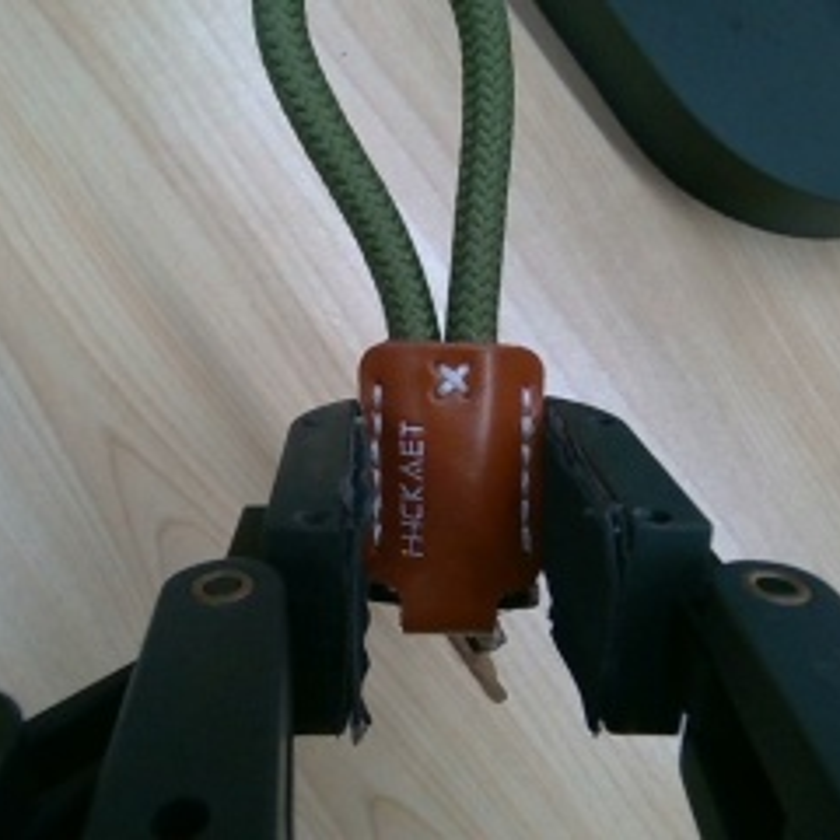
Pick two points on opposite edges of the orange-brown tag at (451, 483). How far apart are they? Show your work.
Real size ≈ 3.6 cm
Opposite edges: (451, 344), (451, 631)
Size in pixels = 631 − 344 = 287 px
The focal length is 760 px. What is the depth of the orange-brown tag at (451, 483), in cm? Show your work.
Distance from the camera = focal length × real size / size in pixels = 760 × 3.6 / 287 = 9.5 cm
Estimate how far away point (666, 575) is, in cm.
7.4
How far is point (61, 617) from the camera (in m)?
0.217
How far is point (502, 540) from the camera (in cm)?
9.6
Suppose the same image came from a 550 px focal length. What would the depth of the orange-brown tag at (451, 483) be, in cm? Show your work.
Distance from the camera = focal length × real size / size in pixels = 550 × 3.6 / 287 = 6.9 cm
